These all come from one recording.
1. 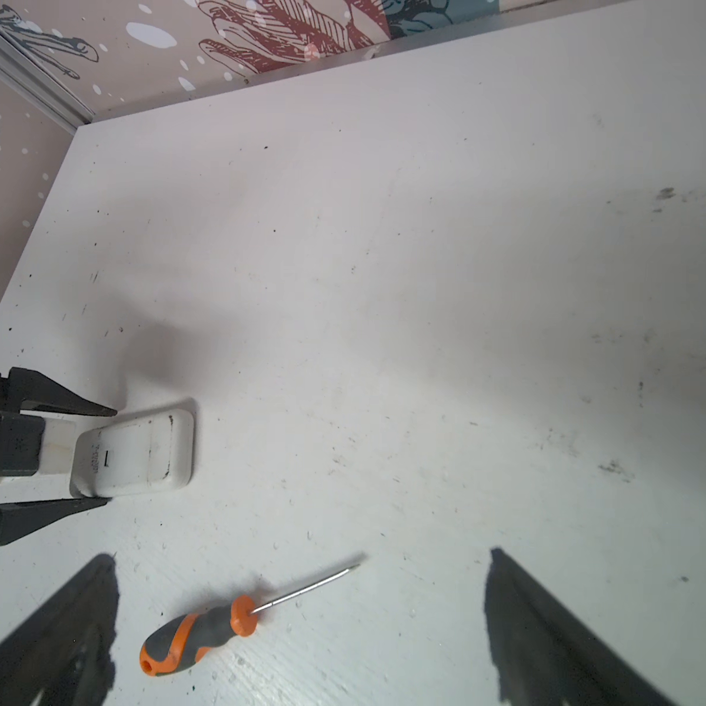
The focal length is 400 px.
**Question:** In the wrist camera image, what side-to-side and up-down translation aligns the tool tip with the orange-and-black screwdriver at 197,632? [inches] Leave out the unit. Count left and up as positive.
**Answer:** +2.3, -6.1

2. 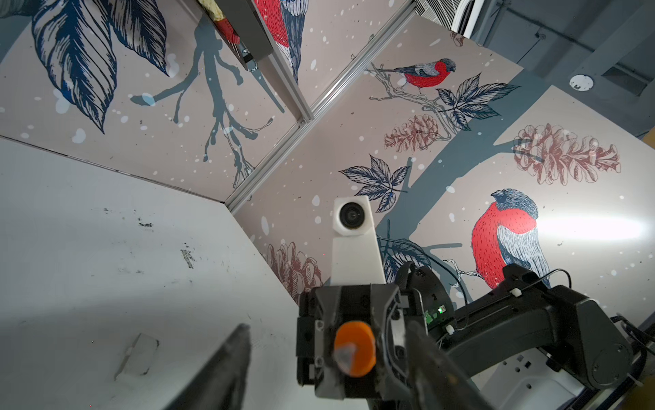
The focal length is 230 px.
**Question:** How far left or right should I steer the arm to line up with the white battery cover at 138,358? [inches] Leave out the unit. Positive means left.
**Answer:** +8.1

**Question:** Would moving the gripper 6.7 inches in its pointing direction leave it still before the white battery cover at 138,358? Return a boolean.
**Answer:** False

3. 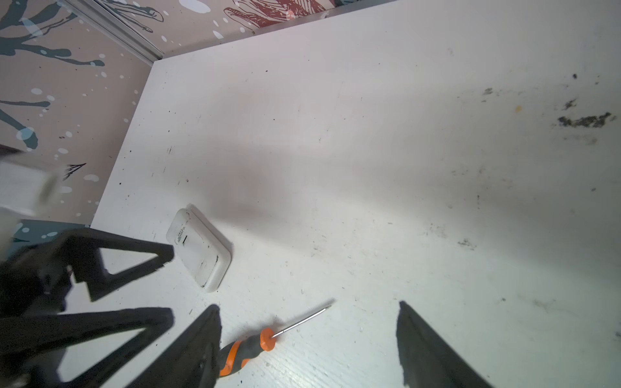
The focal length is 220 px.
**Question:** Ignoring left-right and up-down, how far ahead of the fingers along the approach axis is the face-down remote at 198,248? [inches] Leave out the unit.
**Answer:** 6.7

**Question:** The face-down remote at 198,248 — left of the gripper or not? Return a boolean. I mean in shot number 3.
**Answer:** True

